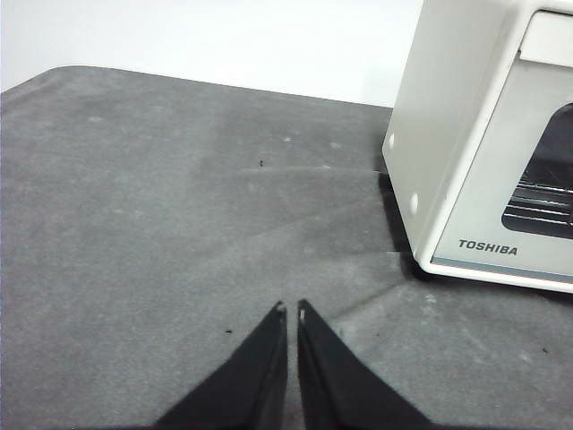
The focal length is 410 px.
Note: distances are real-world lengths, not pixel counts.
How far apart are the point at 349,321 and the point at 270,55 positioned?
0.511 m

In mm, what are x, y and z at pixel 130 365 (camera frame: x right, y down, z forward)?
(-92, 85, 231)

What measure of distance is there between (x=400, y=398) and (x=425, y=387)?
194 mm

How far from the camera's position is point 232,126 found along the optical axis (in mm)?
546

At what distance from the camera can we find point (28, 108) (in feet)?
1.660

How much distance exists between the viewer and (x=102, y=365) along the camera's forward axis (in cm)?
22.9

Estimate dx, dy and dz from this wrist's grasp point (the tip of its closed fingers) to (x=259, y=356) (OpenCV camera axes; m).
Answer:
(-0.008, 0.000, -0.036)

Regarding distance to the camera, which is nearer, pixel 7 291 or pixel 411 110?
pixel 7 291

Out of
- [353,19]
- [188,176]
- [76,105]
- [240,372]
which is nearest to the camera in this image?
[240,372]

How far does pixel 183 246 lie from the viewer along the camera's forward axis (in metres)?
0.324

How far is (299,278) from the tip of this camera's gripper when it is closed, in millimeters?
188

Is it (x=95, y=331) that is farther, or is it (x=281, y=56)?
(x=281, y=56)

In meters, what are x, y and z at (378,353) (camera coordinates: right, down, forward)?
(0.054, 0.088, 0.260)

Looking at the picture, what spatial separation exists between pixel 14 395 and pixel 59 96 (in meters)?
0.462

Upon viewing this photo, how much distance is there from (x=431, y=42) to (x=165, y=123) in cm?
33.7

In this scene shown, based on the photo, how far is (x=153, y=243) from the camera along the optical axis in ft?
1.060

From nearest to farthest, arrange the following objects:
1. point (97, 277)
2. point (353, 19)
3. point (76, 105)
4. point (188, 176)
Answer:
point (97, 277)
point (188, 176)
point (76, 105)
point (353, 19)

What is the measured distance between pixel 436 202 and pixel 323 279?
101 mm

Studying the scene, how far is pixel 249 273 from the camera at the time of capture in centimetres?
30.8

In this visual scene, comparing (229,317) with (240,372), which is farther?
(229,317)

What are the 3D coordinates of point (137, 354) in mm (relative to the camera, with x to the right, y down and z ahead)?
(-91, 81, 238)

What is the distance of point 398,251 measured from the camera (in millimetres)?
357

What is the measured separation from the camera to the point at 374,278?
32.2 cm

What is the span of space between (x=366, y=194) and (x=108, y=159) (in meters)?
0.273

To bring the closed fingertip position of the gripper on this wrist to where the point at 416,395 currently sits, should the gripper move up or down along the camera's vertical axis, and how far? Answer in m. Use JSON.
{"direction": "down", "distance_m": 0.075}

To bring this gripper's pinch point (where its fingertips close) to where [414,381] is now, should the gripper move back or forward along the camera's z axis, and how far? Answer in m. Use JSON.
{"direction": "forward", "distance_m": 0.123}

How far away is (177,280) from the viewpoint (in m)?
0.292
